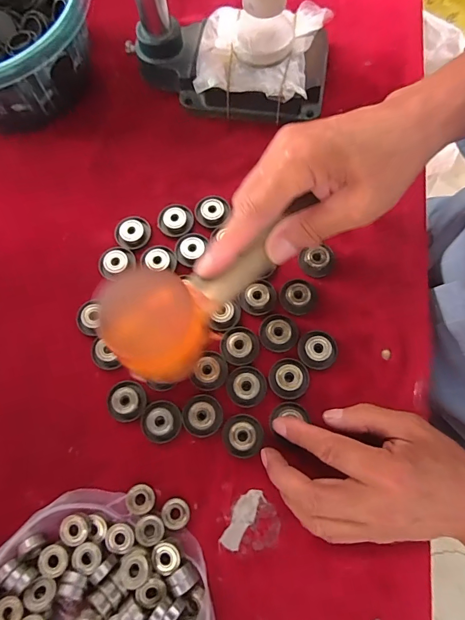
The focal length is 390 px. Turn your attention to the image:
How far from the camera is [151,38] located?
38.4 centimetres

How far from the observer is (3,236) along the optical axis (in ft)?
1.246

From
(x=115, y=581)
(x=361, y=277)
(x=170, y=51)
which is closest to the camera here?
(x=115, y=581)

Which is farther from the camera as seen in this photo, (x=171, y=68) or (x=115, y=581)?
(x=171, y=68)

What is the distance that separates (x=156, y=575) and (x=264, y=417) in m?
0.137

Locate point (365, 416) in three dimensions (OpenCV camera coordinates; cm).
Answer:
(10.0, 8.0, 29.4)

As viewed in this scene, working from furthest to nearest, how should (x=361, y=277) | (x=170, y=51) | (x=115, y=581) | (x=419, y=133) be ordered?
(x=170, y=51), (x=361, y=277), (x=115, y=581), (x=419, y=133)

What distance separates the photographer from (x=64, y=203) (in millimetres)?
388

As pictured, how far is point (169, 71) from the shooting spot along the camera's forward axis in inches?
15.83

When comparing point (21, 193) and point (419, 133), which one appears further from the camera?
point (21, 193)

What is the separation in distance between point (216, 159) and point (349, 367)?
0.239 meters

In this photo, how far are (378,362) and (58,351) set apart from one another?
0.285 metres

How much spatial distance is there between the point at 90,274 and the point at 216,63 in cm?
23.9

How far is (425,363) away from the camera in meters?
0.333

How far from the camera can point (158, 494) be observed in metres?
0.307

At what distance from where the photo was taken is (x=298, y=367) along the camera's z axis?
0.325 m

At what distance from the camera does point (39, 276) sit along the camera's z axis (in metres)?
0.368

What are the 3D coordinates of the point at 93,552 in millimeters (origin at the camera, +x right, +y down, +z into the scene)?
(-103, 179, 290)

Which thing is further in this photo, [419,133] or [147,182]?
[147,182]

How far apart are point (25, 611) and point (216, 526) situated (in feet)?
0.481

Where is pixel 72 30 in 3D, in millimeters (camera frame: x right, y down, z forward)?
(-141, -247, 345)

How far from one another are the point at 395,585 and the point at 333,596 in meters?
0.048

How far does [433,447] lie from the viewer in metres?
0.268
